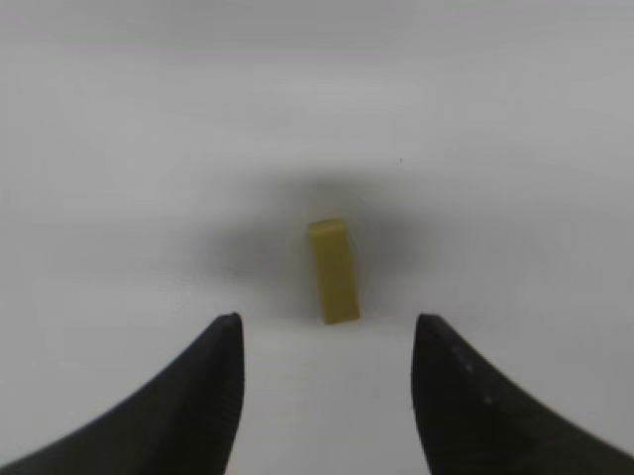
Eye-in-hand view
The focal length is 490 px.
Operator: Would the eraser make it through a 3 centimeters-wide passage? Return a boolean.
Robot: True
Operator: Roughly how long would you say the eraser is (cm)? Round it.
Robot: 4 centimeters.
Operator: Guess how far the eraser is from the lens. In cm, please. Round it.
Robot: 16 centimeters.
